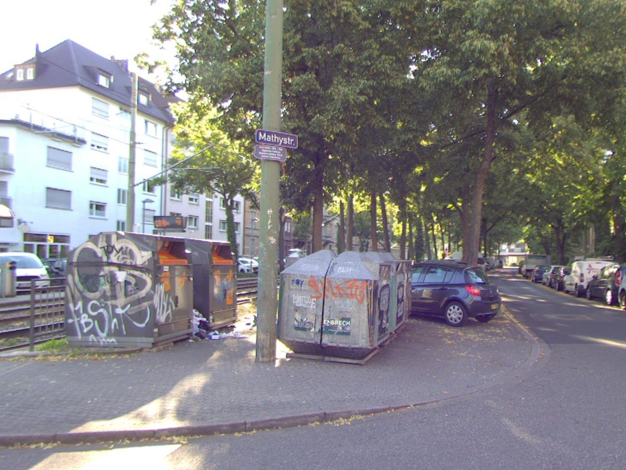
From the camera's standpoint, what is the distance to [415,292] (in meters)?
12.1

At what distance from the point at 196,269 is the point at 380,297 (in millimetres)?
3999

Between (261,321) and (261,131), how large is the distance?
2632mm

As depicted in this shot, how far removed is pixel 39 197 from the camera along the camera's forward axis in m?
37.9

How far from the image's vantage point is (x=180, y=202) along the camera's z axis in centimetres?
5405

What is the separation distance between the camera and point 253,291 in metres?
7.17

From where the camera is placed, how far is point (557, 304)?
16.6m

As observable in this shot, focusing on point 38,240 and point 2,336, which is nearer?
point 2,336

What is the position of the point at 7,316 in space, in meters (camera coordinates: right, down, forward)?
(-7.48, 1.94, 12.51)

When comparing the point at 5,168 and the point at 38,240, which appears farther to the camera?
the point at 38,240

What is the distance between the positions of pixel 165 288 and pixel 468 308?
6.88 m

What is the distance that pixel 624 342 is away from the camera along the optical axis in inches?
345

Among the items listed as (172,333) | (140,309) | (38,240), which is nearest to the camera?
(140,309)

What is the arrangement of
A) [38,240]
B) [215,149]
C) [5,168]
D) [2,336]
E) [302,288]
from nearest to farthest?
1. [302,288]
2. [2,336]
3. [215,149]
4. [5,168]
5. [38,240]

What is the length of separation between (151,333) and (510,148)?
1718 cm

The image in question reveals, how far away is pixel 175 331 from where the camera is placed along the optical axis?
8.54 m

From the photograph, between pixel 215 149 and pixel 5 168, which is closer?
pixel 215 149

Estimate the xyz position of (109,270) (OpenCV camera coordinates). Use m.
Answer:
(-3.26, 0.56, 8.07)

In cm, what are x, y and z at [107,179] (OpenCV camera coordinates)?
(-1787, -463, 4414)

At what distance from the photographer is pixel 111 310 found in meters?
7.96

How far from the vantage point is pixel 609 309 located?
14929 millimetres

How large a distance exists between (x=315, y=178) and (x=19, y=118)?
1153 inches

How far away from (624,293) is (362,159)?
11.5 meters
